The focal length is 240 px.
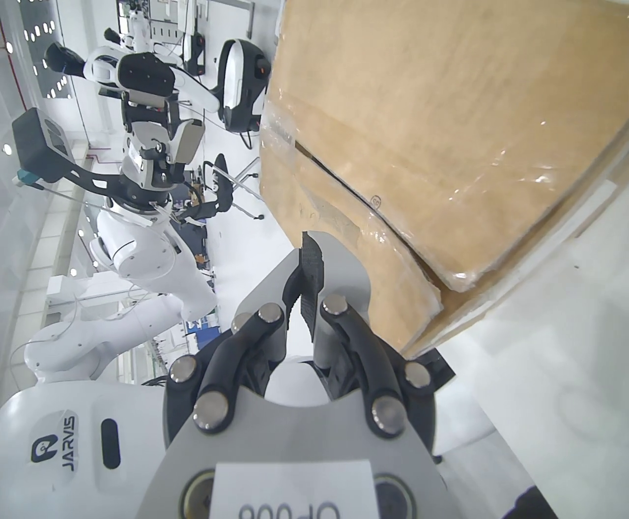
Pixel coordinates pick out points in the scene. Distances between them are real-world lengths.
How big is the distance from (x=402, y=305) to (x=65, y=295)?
18.849ft

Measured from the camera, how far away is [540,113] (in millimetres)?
80

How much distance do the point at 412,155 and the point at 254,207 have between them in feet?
8.978

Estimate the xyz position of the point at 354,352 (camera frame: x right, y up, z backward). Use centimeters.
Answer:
(1.4, -3.0, -7.2)

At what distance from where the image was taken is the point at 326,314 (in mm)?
83

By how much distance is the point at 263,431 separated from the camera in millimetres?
56

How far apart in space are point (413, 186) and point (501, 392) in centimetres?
28.8

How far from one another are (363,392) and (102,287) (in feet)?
20.641

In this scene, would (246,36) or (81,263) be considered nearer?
(246,36)

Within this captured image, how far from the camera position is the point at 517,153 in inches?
3.46

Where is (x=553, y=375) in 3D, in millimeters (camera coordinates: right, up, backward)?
(242, -118, -209)

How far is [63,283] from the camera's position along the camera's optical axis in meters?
3.955

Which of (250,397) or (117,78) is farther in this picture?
(117,78)

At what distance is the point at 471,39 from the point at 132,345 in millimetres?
686

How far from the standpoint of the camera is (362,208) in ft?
0.557

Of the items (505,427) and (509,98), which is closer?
(509,98)

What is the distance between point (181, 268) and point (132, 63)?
11.85 inches

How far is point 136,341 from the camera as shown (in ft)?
1.684

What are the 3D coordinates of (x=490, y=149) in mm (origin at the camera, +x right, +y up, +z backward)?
(79, 45, -96)

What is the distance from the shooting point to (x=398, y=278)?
0.146 metres

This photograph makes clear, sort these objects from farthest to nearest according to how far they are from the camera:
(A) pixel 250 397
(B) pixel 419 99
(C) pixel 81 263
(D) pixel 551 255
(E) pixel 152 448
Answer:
(C) pixel 81 263 > (E) pixel 152 448 > (D) pixel 551 255 > (B) pixel 419 99 > (A) pixel 250 397

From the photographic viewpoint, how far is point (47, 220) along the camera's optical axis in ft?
14.892

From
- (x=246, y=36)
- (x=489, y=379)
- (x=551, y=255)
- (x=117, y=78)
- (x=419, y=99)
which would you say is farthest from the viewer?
(x=246, y=36)
